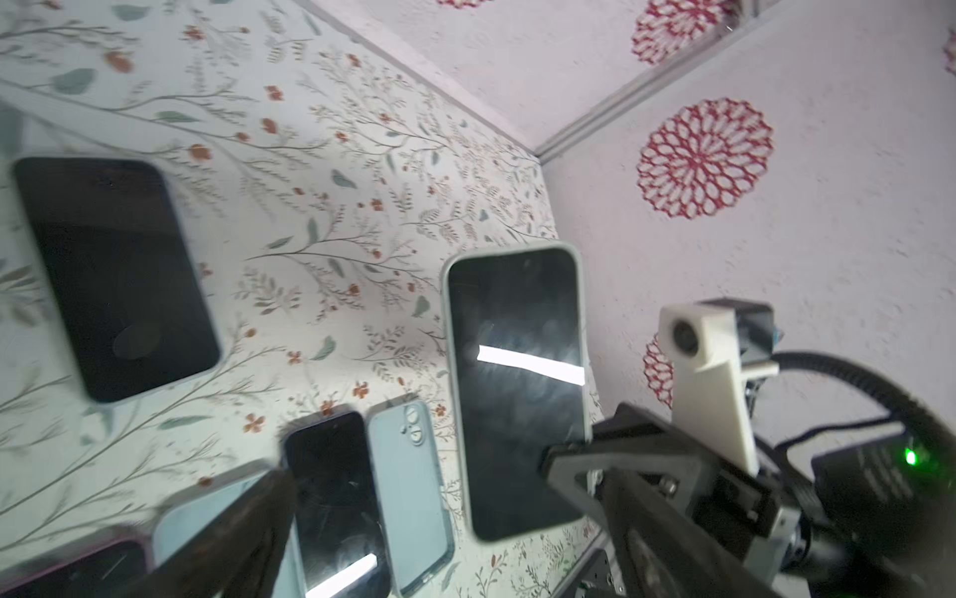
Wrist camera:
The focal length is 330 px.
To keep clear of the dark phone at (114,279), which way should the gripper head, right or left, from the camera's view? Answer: Right.
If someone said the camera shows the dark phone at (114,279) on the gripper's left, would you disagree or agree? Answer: Agree.
